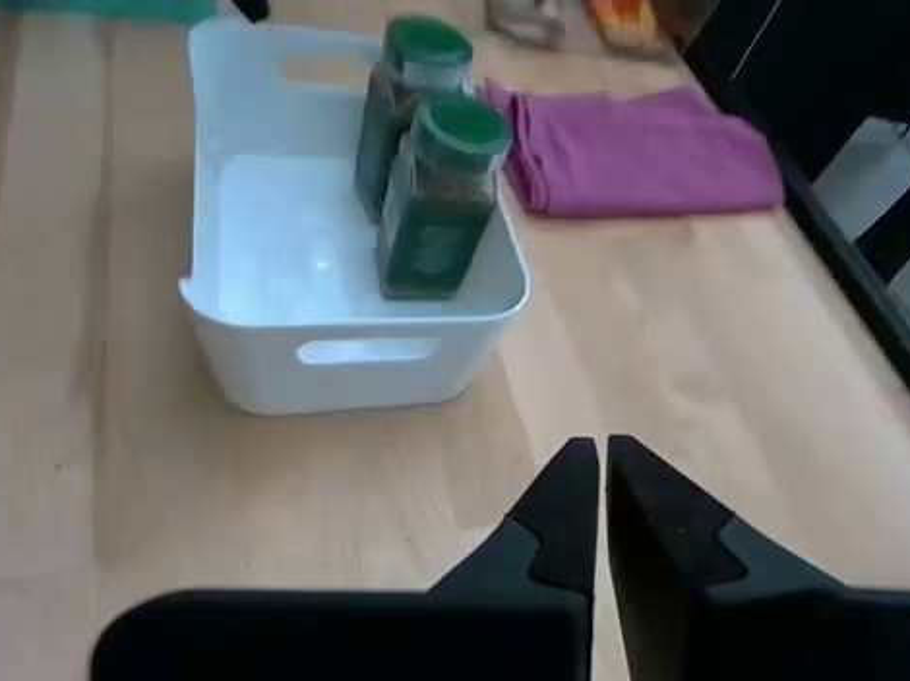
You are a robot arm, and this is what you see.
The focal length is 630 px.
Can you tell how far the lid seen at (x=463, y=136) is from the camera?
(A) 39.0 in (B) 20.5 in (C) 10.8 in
(C) 10.8 in
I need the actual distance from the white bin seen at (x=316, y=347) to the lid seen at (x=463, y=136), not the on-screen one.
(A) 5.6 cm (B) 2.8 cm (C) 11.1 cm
(C) 11.1 cm
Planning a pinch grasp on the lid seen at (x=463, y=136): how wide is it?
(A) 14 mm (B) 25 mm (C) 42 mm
(C) 42 mm
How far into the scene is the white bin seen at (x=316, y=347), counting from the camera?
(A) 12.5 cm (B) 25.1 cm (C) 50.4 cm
(B) 25.1 cm
